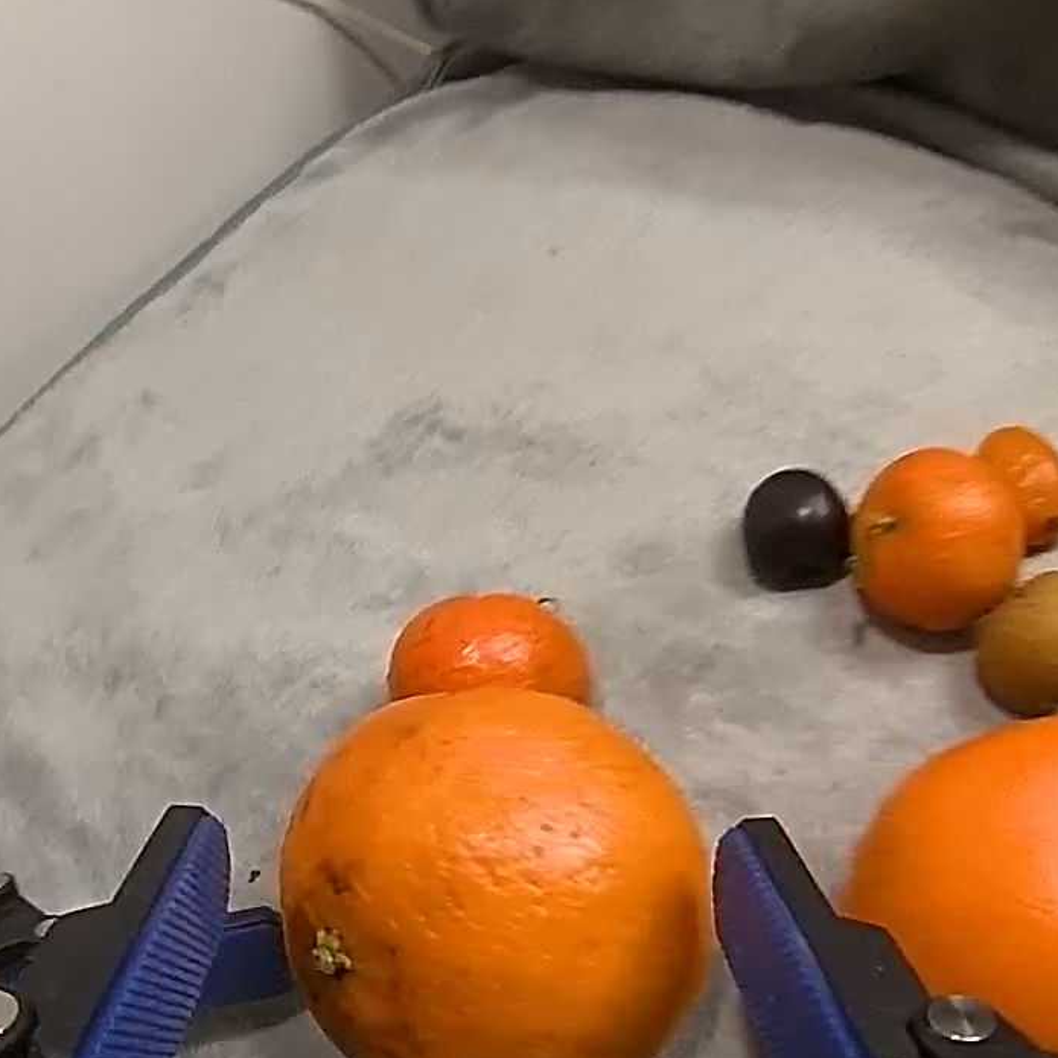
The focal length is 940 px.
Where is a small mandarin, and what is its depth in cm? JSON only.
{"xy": [489, 652], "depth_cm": 17.8}
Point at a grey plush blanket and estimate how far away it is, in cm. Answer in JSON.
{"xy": [455, 360], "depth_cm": 27.5}
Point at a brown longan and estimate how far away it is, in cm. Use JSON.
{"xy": [1040, 621], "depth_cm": 15.4}
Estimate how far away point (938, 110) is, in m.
0.26
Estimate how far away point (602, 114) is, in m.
0.33
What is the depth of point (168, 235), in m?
0.37
